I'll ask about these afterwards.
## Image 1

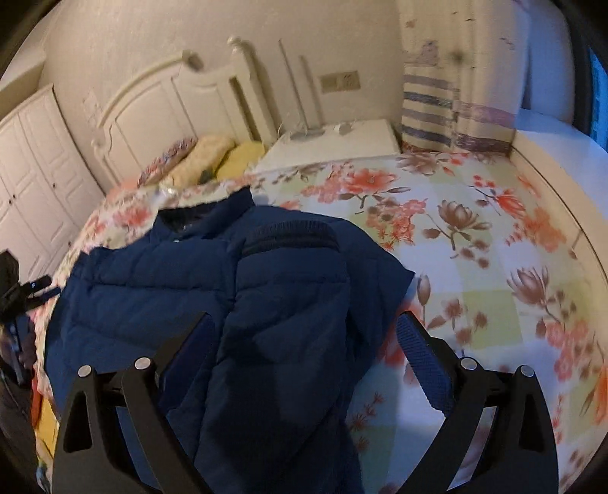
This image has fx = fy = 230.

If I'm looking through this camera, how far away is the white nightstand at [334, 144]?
Approximately 80 cm
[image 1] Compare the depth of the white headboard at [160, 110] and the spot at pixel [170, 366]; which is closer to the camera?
The spot at pixel [170, 366]
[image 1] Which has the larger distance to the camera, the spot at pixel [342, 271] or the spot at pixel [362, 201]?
The spot at pixel [362, 201]
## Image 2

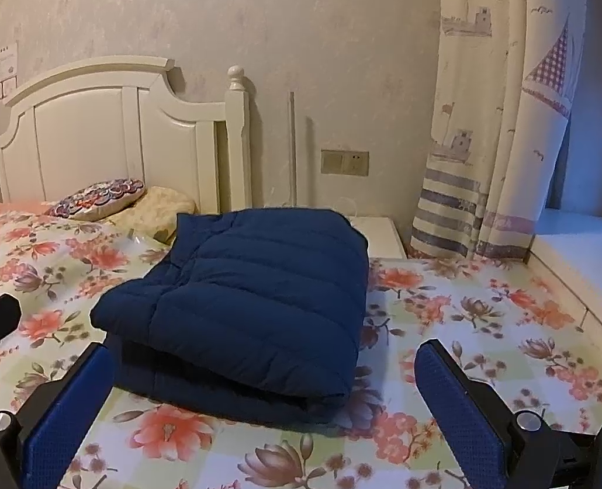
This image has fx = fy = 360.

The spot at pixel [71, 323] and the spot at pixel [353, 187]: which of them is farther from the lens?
The spot at pixel [353, 187]
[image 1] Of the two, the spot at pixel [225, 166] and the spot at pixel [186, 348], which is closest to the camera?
The spot at pixel [186, 348]
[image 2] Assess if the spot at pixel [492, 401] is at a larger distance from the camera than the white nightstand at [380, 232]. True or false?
False
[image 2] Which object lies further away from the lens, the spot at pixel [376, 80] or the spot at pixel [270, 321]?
The spot at pixel [376, 80]
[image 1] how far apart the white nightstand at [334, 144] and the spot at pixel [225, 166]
Approximately 49 cm
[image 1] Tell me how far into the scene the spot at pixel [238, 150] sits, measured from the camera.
Approximately 103 cm
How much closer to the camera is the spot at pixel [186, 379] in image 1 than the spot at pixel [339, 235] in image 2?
42 cm
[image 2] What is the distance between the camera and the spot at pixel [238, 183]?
Approximately 132 cm
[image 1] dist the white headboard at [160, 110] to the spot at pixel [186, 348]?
Approximately 146 cm
